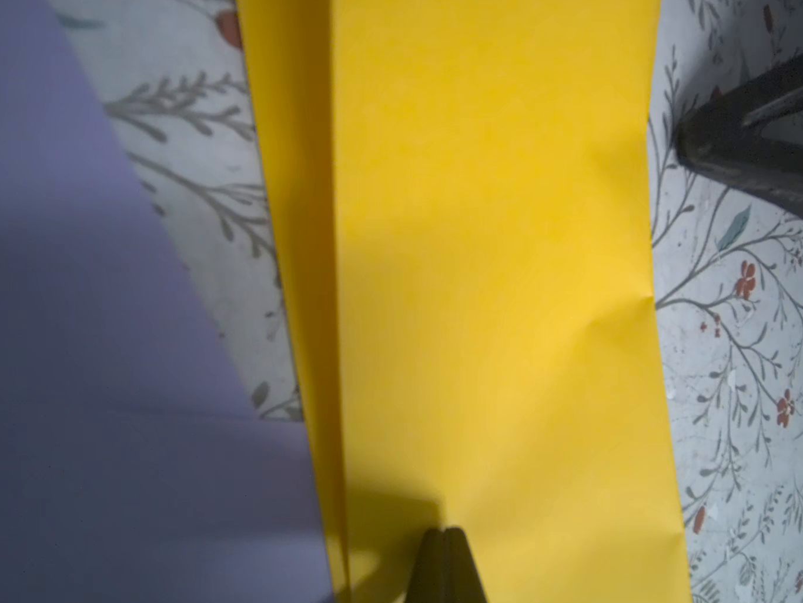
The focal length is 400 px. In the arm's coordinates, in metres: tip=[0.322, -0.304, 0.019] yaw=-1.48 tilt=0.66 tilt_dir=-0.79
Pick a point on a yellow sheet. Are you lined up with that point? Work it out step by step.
Yellow sheet: pixel (505, 418)
Going straight down, the gripper lands at: (434, 540)
Offset right in the picture ≈ 0.018 m
Offset up in the picture ≈ 0.026 m
Picture right, in the arm's axes = (cos(yaw), sin(yaw)) = (cos(-1.48), sin(-1.48)) = (0.091, -0.996)
Picture up, in the arm's axes = (-sin(yaw), cos(yaw)) = (0.996, 0.091)
Move = offset right * picture right + offset up * picture up = 0.018 * (0.091, -0.996) + 0.026 * (0.996, 0.091) = (0.028, -0.016) m
New position = tip + move = (0.322, -0.304) + (0.028, -0.016) = (0.350, -0.320) m
Length of the move = sqrt(0.028^2 + (-0.016)^2) = 0.032 m
Lined up (within 0.02 m)? 0.032 >= 0.02, so no
